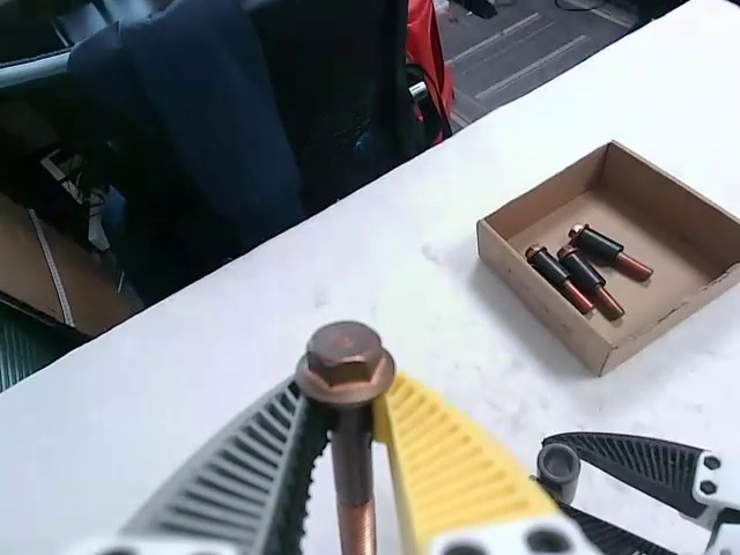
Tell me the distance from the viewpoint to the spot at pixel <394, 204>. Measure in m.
0.540
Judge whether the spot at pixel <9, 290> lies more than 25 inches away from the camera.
Yes
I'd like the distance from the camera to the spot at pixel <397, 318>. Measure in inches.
18.0
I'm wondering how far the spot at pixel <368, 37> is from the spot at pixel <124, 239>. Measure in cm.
45.6
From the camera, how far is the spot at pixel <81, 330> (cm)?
132.8
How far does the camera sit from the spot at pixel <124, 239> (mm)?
782
